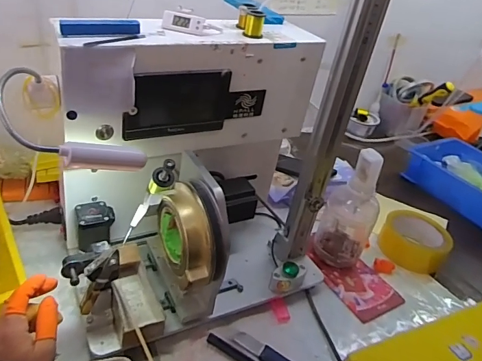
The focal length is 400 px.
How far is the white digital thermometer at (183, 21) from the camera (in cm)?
49.1
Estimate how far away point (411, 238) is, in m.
0.661
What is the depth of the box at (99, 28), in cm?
44.0
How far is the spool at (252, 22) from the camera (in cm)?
51.5
